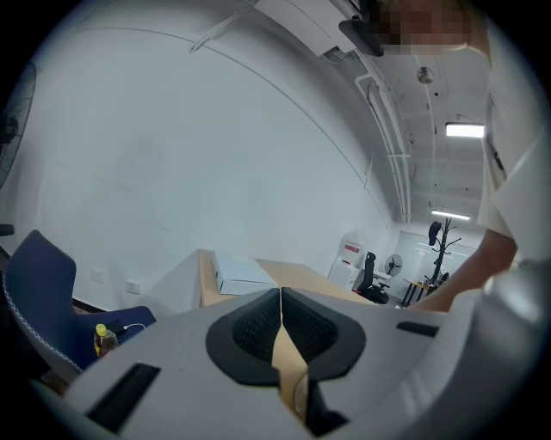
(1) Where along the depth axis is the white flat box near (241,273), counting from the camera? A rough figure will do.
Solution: around 494 millimeters
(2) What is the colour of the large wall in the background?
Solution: White
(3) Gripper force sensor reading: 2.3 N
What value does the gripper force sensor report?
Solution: The gripper force sensor reports 2.3 N.
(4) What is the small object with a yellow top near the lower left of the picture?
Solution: It is a bottle.
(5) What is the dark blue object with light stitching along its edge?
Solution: It is a chair.
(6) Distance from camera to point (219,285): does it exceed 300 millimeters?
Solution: yes
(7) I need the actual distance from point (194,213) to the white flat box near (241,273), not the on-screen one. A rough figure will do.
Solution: around 484 millimeters
